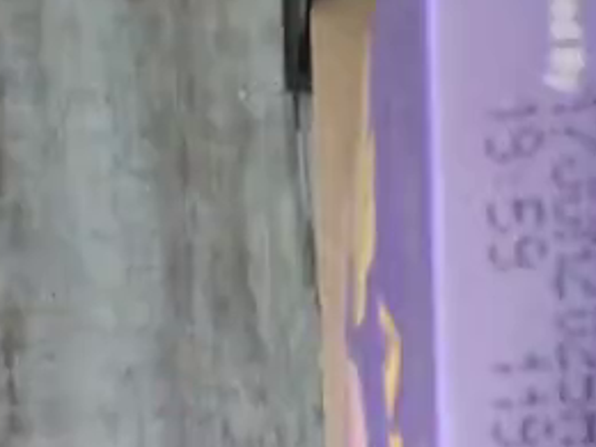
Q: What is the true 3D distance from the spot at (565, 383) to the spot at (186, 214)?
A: It comes to 27.7 cm.
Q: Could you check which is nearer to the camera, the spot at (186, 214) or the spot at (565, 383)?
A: The spot at (565, 383) is closer.
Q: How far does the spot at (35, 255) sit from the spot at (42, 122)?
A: Looks like 3.6 cm.
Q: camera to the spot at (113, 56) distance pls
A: It's about 37.7 cm away.
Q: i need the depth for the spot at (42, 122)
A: 37.5 cm, roughly.
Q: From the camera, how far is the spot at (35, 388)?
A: It's roughly 36.9 cm from the lens.
